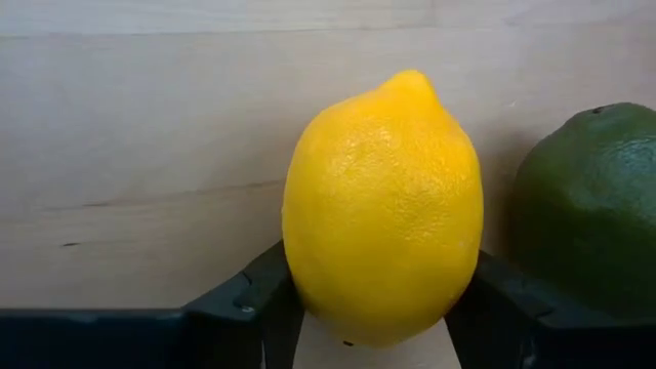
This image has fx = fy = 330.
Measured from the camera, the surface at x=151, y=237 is 0.10 m away.
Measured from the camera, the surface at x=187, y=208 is 0.11 m away.
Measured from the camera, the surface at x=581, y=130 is 0.10 m away.
